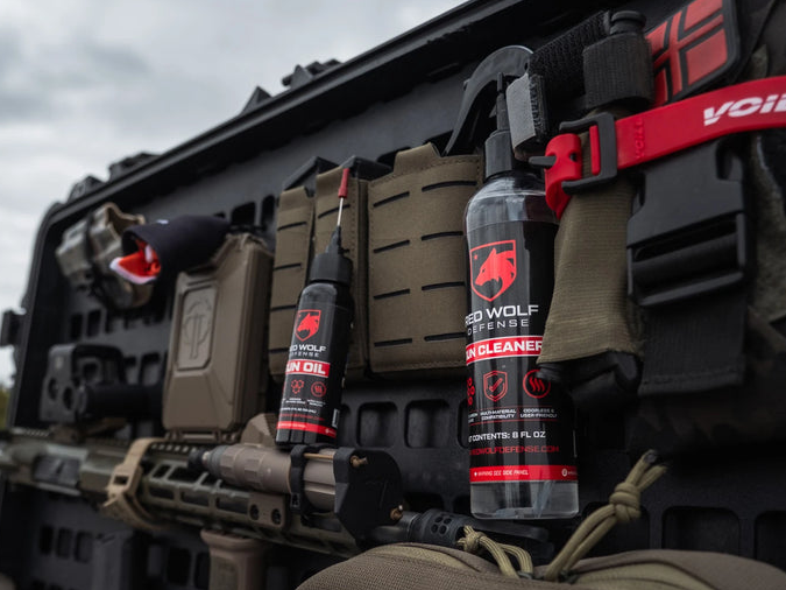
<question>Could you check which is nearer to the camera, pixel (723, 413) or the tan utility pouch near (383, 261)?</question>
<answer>Pixel (723, 413) is nearer.</answer>
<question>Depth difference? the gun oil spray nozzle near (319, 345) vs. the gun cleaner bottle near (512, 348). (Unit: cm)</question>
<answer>Something like 7.6 cm.</answer>
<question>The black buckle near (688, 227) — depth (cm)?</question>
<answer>I'd say 35.1 cm.</answer>
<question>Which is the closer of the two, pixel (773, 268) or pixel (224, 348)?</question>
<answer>Pixel (773, 268) is the nearer one.</answer>
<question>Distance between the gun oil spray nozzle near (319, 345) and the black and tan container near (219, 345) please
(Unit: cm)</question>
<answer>Roughly 13.3 cm in a straight line.</answer>
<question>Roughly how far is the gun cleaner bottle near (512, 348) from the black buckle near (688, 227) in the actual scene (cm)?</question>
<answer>roughly 9.0 cm</answer>
